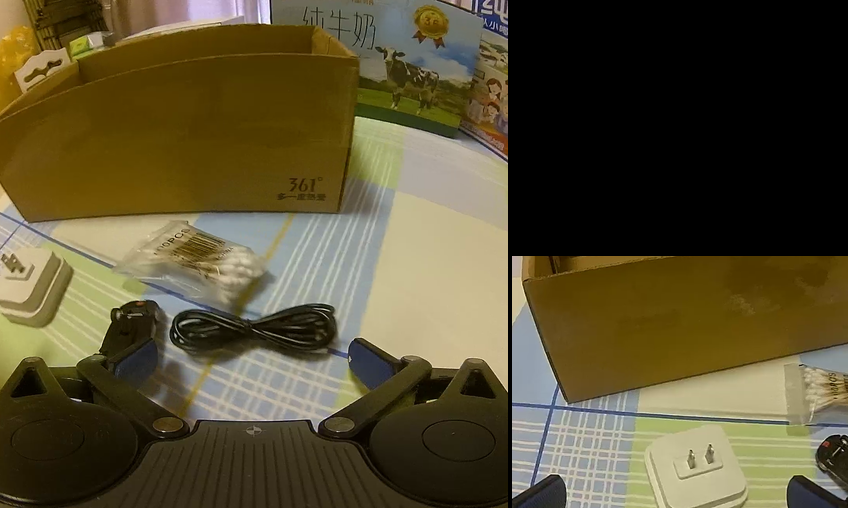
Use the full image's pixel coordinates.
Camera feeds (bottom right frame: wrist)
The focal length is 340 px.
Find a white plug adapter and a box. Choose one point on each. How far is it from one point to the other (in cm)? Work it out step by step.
White plug adapter: at (696, 480), depth ≈ 21.9 cm
Box: at (709, 298), depth ≈ 21.7 cm
Offset across the image ≈ 12.1 cm
Depth offset = 21.9 - 21.7 = 0.2 cm
Straight-line distance = √(offset across the image² + depth offset²) = √(12.1² + 0.2²) = 12.1 cm
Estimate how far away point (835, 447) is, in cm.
25.3
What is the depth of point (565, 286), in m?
0.175
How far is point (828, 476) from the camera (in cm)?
25.1
